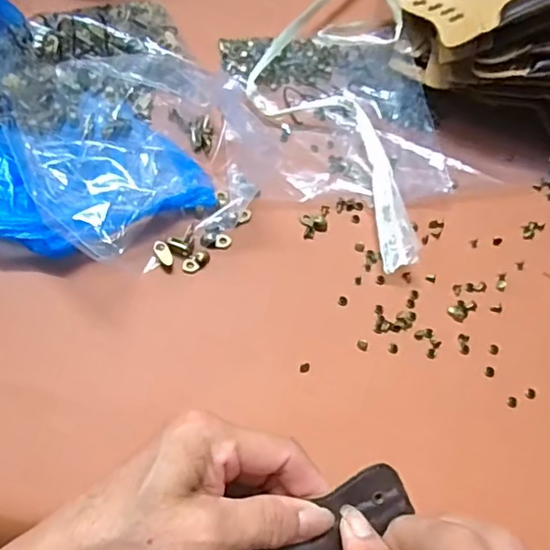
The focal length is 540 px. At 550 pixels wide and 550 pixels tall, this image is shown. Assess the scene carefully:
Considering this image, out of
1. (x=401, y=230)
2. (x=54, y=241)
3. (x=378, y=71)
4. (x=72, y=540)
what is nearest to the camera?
(x=72, y=540)

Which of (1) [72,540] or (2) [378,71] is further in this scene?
(2) [378,71]

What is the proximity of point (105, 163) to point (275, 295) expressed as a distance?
140mm

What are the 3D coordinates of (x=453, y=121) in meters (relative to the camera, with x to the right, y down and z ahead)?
(0.125, -0.109, 0.432)

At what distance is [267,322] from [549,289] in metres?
0.18

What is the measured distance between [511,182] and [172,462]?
0.31 m

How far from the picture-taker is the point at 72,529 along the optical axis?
0.19m

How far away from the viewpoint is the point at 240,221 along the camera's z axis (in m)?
0.35

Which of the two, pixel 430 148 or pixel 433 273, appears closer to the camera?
pixel 433 273

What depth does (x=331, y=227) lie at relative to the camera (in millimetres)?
359

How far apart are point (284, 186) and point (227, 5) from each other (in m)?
0.19

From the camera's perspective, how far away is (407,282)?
347 mm

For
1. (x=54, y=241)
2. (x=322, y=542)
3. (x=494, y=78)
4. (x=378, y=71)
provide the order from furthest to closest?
(x=378, y=71) > (x=494, y=78) > (x=54, y=241) > (x=322, y=542)

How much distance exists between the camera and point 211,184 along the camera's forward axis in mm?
354

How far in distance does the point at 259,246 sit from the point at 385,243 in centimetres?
7.6

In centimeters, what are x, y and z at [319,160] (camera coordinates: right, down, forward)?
(2.7, -7.6, 38.4)

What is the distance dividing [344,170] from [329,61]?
0.11 m

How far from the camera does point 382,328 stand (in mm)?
328

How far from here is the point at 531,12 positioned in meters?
0.36

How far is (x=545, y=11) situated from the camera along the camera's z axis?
1.187ft

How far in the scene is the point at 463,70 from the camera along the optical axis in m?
0.39

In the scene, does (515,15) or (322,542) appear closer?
(322,542)

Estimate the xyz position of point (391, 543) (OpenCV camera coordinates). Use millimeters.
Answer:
(46, 108, 220)
